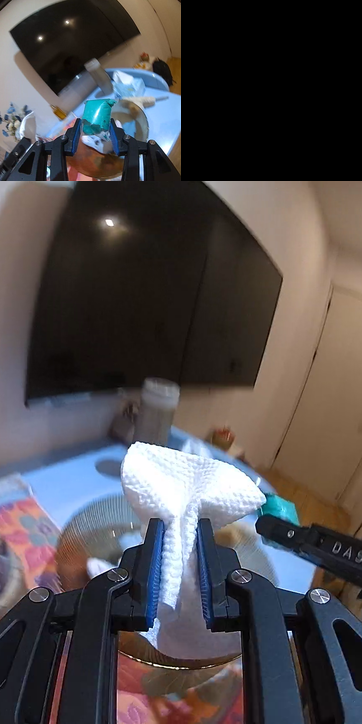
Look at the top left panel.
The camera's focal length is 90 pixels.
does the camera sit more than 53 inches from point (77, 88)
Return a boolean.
false
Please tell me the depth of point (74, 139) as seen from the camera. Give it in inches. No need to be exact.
The depth is 3 inches.
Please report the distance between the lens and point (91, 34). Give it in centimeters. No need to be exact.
I'd say 46 centimeters.
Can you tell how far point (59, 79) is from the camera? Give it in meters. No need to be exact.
About 0.44 meters.
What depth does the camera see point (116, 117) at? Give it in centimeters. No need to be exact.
It's 31 centimeters away.
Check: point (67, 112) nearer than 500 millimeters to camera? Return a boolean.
false
